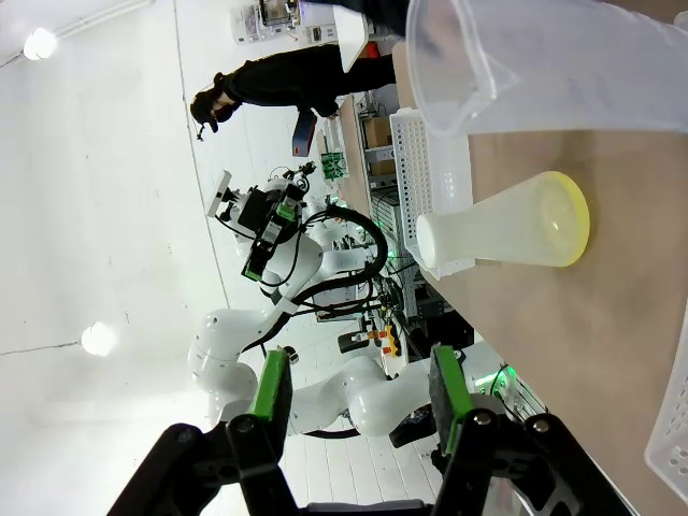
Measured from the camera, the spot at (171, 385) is 413.2 centimeters away.
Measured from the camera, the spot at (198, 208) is 394.9 centimeters away.
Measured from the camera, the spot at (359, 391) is 85.2 centimeters away.
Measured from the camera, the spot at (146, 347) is 433.7 centimeters away.
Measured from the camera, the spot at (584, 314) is 37.3 centimeters away.
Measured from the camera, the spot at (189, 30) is 328.8 centimeters away.
